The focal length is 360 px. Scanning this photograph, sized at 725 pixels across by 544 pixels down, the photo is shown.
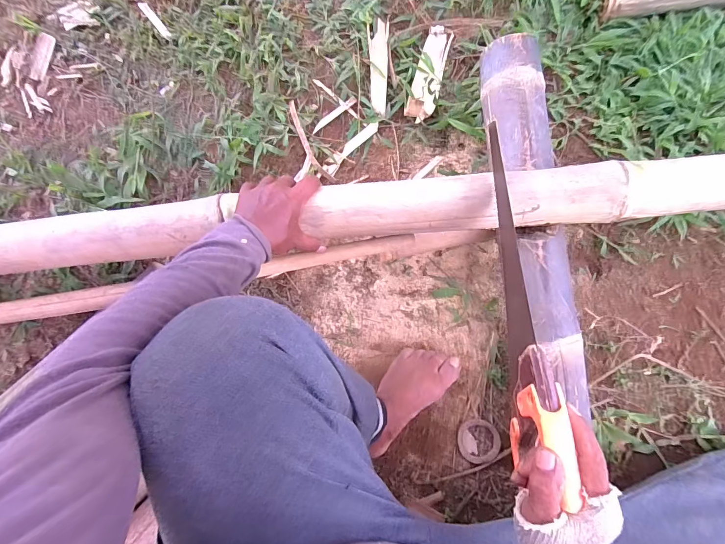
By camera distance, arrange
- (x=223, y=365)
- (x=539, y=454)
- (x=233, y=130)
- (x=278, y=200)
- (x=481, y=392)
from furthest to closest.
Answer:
1. (x=233, y=130)
2. (x=481, y=392)
3. (x=278, y=200)
4. (x=539, y=454)
5. (x=223, y=365)

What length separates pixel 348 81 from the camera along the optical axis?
0.74m

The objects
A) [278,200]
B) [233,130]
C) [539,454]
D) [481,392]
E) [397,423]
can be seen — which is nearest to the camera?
[539,454]

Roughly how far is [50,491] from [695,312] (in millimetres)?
892

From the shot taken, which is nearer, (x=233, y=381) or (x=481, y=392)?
(x=233, y=381)

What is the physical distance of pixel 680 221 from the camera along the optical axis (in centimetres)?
65.3

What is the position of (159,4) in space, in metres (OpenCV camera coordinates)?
(-0.444, -0.587, 0.778)

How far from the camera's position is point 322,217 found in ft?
1.64

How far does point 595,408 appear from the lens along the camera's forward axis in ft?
1.98

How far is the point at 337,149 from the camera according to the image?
0.71m

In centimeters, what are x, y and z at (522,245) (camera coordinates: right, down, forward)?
(24.1, -3.9, 53.4)

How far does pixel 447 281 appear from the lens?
0.66m

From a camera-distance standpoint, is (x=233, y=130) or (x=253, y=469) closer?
(x=253, y=469)

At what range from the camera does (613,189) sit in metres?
0.47

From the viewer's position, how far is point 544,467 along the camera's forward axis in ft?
1.01

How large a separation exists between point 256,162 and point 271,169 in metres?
0.03

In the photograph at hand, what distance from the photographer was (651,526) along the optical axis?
0.45m

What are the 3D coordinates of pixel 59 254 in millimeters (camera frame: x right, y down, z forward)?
(-447, -26, 524)

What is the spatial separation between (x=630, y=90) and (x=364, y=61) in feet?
1.79

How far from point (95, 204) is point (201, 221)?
1.044 ft

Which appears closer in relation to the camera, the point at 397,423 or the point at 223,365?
the point at 223,365

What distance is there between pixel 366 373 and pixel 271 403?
0.40 m

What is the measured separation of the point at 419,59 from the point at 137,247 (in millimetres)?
638
